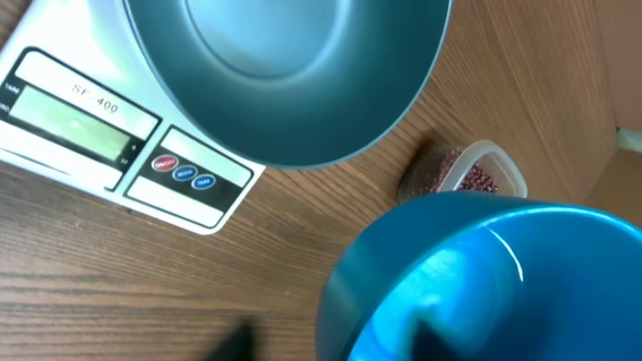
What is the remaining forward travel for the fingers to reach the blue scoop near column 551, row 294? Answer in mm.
19mm.
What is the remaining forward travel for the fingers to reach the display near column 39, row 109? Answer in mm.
118mm.
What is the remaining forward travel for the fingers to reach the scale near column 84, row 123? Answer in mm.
128mm.
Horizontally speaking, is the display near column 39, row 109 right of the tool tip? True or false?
False.
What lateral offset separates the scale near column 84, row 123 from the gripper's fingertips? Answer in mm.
Left: 140mm.
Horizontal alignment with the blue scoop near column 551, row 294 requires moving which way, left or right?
Right.
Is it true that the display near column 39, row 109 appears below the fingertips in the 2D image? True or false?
False.
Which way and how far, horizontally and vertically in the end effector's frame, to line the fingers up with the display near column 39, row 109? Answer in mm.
Left: 154mm, up: 34mm.
